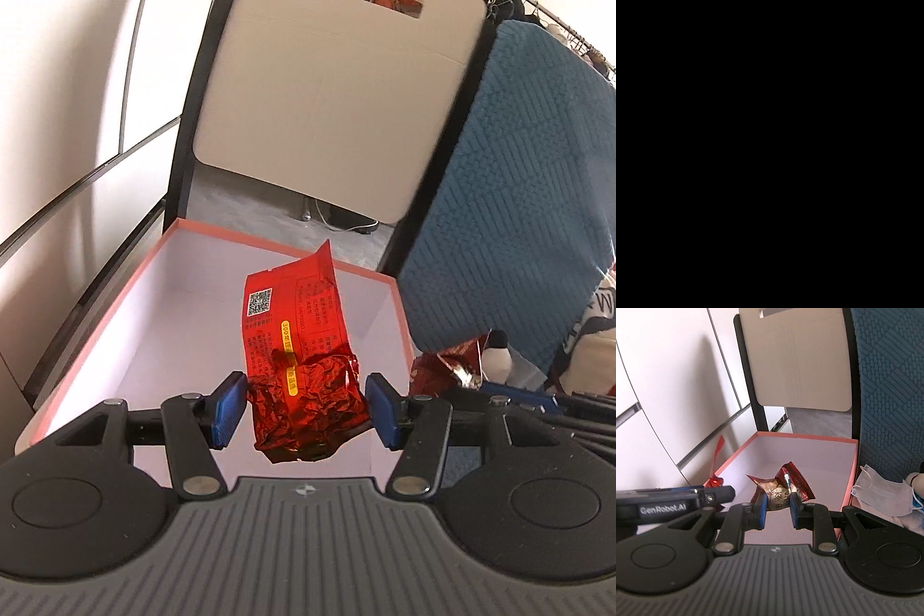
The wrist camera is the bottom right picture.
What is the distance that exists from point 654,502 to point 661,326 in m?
0.549

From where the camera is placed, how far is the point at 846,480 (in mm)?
443

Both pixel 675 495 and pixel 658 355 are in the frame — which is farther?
pixel 658 355

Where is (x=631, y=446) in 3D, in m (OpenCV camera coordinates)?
(-0.378, -0.036, 0.361)

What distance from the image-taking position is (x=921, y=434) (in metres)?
0.271

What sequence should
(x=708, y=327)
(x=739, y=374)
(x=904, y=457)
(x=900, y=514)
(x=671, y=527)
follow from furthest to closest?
(x=739, y=374) → (x=708, y=327) → (x=904, y=457) → (x=900, y=514) → (x=671, y=527)

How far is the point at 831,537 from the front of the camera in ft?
0.202

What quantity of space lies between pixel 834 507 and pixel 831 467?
5.03 inches

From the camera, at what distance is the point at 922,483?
260 mm

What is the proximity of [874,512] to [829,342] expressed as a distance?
0.389m

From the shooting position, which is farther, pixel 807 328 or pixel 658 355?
pixel 658 355

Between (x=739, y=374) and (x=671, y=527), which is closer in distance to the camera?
(x=671, y=527)

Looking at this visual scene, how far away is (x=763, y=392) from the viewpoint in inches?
19.71

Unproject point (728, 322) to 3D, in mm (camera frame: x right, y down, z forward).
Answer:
(-176, -558, 524)

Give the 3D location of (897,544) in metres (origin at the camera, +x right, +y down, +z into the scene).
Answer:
(0.048, 0.032, 0.048)

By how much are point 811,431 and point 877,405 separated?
1.178 metres

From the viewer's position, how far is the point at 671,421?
0.461 meters

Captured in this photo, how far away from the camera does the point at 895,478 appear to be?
36.6 cm

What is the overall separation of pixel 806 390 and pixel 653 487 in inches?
20.30

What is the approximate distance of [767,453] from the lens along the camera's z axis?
0.568 m

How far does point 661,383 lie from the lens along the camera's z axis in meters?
0.401

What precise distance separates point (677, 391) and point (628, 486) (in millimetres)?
320

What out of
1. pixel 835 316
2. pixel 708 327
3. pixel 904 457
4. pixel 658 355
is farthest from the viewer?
pixel 708 327
